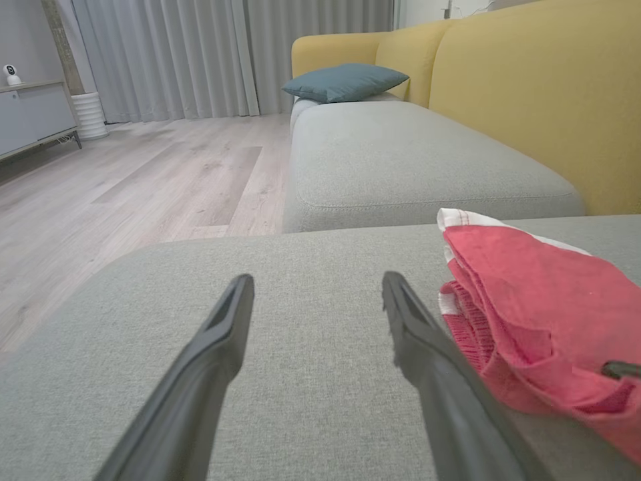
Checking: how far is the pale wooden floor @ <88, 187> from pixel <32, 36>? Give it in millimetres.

1793

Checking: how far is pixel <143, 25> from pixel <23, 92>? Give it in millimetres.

1586

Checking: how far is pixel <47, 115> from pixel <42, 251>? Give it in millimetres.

1637

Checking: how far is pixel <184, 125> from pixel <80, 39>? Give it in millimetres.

1289

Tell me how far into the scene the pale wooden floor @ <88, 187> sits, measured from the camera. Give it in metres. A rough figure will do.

1.72

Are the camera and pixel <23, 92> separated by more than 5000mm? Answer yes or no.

no

